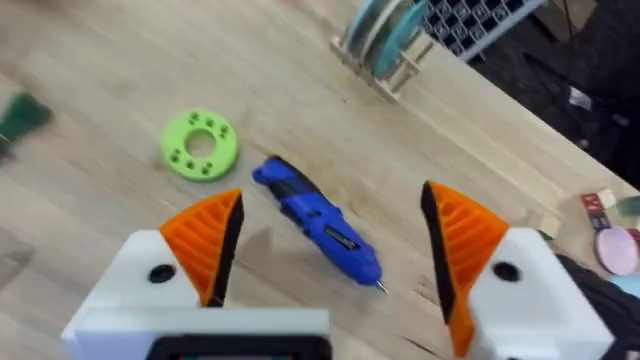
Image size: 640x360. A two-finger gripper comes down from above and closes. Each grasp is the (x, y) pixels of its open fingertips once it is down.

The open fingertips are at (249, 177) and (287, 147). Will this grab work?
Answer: No

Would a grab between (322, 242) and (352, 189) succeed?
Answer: No

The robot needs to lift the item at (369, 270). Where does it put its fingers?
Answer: [[299, 241], [339, 200]]

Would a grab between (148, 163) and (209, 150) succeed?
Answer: Yes

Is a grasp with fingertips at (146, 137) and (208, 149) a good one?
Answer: Yes

